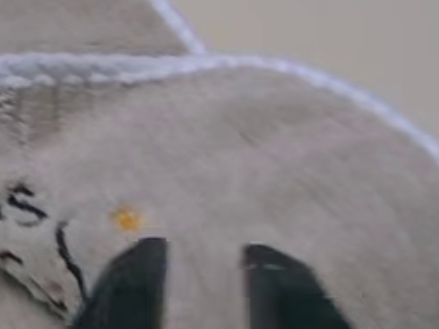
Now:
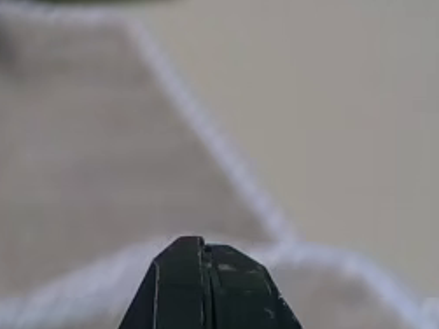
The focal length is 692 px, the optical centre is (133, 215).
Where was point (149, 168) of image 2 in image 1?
out of view
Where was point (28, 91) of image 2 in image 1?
out of view
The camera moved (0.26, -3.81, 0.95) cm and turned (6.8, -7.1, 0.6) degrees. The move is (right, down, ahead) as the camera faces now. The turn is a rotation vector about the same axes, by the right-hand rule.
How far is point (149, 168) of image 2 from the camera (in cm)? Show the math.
In image 1: out of view, so can't triangulate
Estimated depth ≈ 29.1 cm
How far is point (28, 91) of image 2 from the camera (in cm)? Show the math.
In image 1: out of view, so can't triangulate
Estimated depth ≈ 33.4 cm
